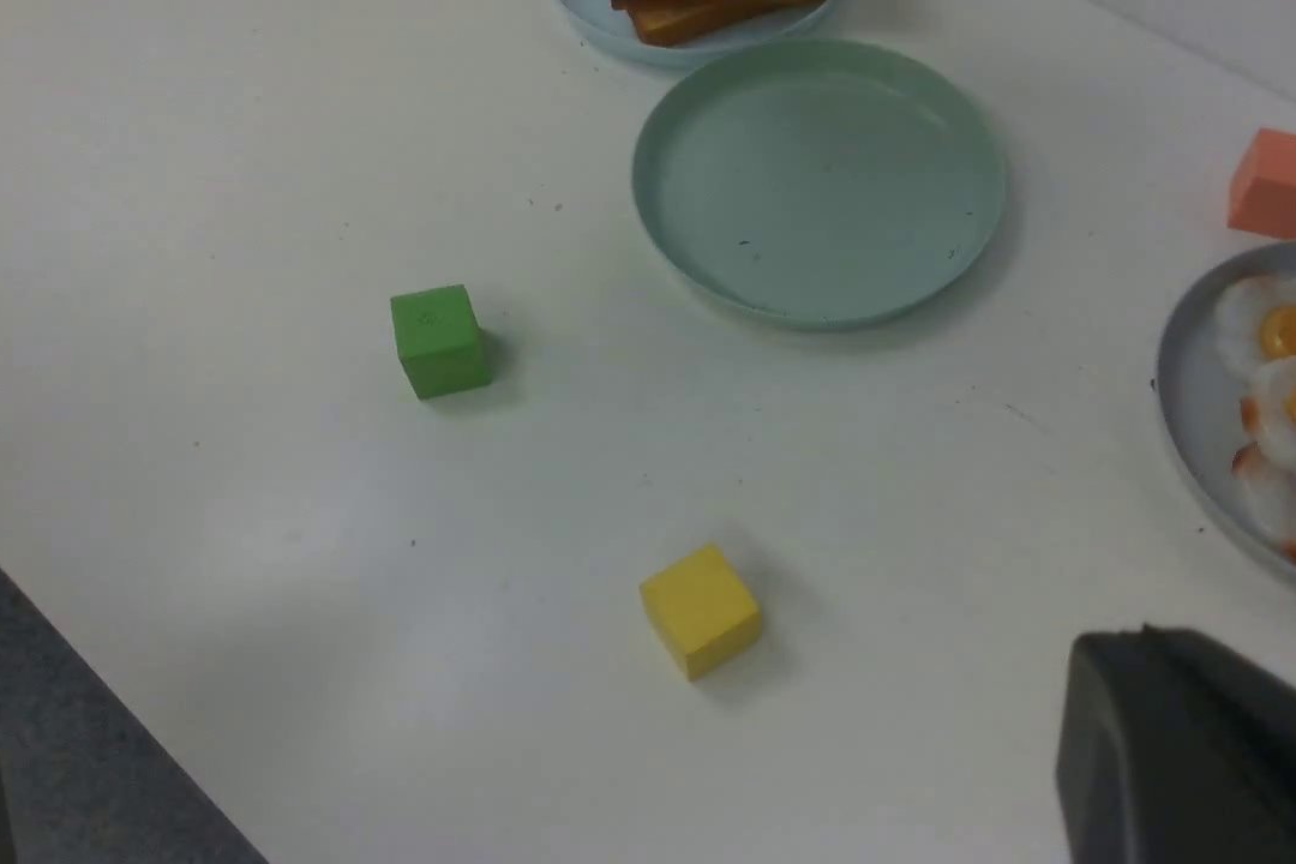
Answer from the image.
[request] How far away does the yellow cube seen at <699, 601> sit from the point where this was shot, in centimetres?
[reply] about 42.5 cm
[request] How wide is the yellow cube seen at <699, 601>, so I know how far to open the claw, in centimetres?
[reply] about 3.8 cm
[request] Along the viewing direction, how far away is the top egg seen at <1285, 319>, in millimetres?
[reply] about 509 mm
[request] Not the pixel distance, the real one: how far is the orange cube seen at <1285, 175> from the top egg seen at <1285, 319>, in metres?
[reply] about 0.071 m
